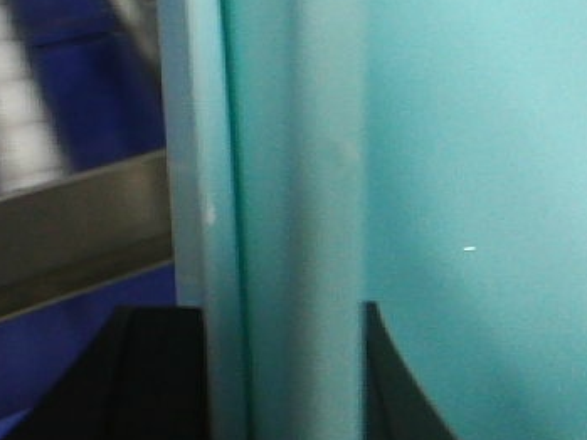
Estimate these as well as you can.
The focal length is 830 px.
Operator: What's the depth of point (71, 202) in this frame? In centimetres, please.
Robot: 38.9 cm.
Operator: Report the depth difference of the point at (520, 86) with respect to point (202, 168). In centimetres, please.
Robot: 10.2 cm.
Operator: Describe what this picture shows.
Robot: A blurry close-up shows a smooth teal object with a raised rim or edge filling the right side, with dark gripper parts at the bottom and blue, grey and white areas on the left.
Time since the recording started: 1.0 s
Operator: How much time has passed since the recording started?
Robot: 1.0 s have passed since the recording started.
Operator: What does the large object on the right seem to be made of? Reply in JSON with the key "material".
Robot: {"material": "plastic"}
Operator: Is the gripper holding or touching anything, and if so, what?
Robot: The dark gripper parts are right by the edge of a teal object, but it isn't clear whether they are gripping or touching it.
